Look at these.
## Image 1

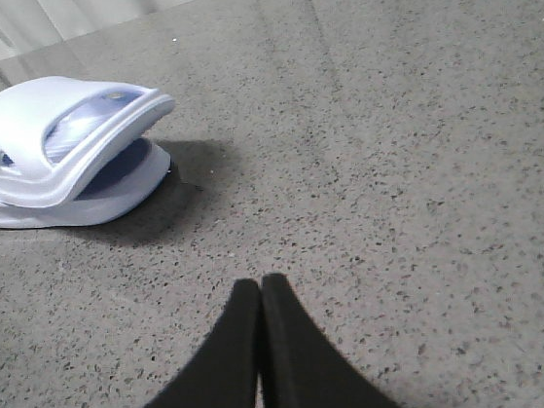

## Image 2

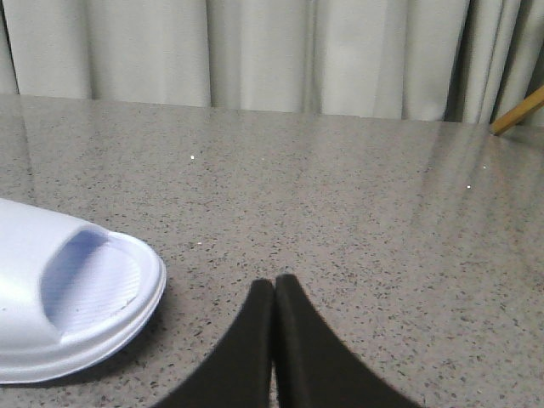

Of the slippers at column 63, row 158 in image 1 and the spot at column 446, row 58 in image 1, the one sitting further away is the spot at column 446, row 58 in image 1.
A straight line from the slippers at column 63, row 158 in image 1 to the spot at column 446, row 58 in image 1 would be 9.5 inches long.
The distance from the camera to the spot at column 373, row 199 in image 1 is 9.6 inches.
